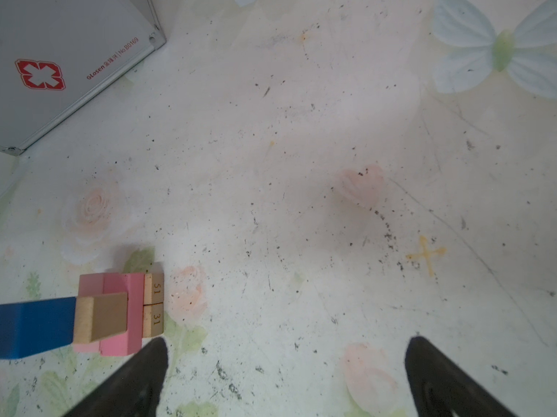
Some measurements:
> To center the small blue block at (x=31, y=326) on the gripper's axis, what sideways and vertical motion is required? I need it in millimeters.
157 mm left; 39 mm down
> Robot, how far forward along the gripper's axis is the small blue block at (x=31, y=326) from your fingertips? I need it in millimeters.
45 mm
